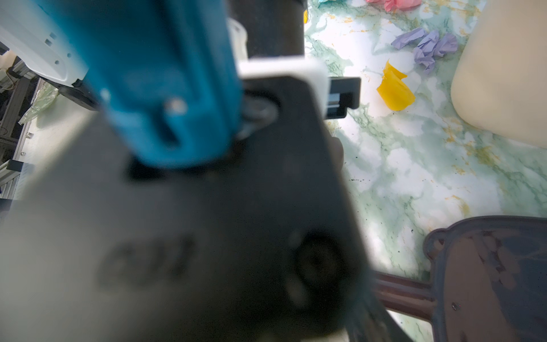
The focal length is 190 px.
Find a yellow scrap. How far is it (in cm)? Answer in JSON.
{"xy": [395, 89], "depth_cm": 23.2}
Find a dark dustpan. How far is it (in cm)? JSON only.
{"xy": [488, 281], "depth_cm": 17.6}
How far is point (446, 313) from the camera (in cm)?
17.8
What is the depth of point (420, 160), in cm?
22.8
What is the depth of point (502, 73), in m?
0.155
